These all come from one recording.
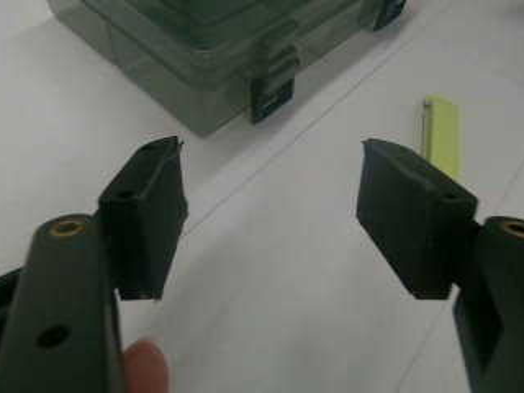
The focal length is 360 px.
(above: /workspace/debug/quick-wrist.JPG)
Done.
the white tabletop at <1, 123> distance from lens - 155 millimeters
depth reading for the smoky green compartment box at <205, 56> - 127 millimeters
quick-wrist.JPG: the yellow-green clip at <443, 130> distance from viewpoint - 175 millimeters
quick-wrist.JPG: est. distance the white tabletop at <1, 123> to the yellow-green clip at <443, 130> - 206 millimeters
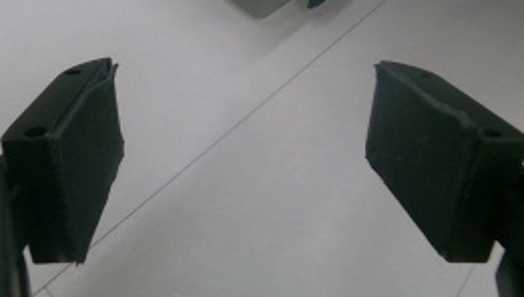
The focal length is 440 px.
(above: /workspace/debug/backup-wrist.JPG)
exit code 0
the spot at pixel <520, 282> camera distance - 72 millimeters
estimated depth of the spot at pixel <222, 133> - 160 millimeters
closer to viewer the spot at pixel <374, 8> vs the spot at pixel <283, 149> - the spot at pixel <283, 149>
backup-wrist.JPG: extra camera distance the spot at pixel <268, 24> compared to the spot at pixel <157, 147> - 43 millimeters
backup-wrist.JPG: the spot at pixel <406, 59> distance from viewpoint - 202 millimeters
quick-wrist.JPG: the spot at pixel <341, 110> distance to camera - 189 millimeters
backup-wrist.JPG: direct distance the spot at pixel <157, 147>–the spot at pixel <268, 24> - 80 millimeters
